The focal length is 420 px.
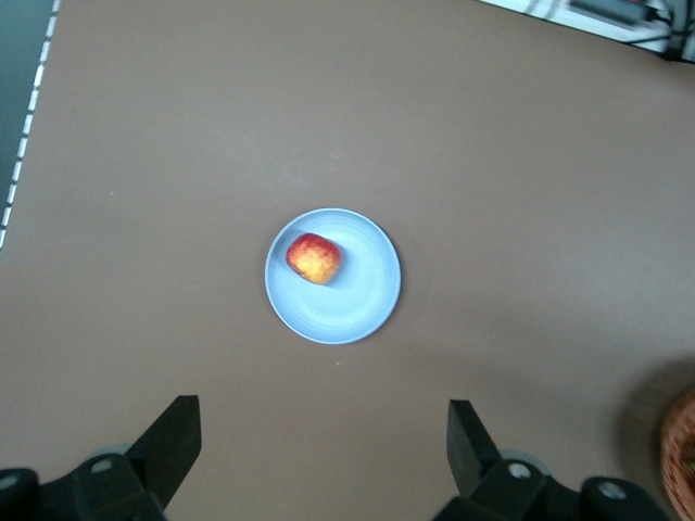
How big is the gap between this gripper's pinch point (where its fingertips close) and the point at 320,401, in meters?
0.521

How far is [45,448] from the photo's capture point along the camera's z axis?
2.409 ft

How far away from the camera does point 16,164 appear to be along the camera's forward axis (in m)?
0.698

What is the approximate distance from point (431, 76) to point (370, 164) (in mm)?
152

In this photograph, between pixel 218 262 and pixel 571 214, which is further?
pixel 218 262

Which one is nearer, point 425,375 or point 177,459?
point 177,459

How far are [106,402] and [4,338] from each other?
21.6cm

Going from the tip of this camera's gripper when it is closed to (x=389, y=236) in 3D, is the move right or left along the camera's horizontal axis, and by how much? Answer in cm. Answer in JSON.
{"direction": "right", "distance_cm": 6.8}

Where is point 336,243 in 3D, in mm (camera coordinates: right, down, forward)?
(-22, -33, 632)

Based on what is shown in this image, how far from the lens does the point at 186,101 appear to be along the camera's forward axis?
65.4cm

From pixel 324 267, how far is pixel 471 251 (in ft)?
0.732

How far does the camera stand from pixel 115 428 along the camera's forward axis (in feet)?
2.342

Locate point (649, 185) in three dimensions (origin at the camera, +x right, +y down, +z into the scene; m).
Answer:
(0.414, -0.112, 0.577)

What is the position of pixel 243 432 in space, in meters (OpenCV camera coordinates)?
(-0.174, 0.272, 0.683)

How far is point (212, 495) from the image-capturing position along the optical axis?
699 millimetres

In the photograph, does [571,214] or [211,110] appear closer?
[571,214]

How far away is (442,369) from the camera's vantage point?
2.076 ft

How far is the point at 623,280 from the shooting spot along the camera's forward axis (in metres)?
0.589

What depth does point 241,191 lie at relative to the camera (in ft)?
2.142

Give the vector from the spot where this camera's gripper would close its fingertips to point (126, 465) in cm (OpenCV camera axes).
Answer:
(-4.7, -1.1, -5.8)

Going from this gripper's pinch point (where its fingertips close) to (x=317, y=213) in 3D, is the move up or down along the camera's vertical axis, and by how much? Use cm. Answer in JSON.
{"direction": "up", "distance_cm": 13.9}

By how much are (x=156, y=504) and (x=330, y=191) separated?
572 millimetres

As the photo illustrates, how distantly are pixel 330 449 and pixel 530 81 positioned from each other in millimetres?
626

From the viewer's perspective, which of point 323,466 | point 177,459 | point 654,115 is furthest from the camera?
point 323,466

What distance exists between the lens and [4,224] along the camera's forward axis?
27.94 inches

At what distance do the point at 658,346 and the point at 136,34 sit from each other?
0.913 m

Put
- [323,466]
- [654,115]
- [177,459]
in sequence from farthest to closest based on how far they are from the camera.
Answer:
[323,466] > [654,115] > [177,459]
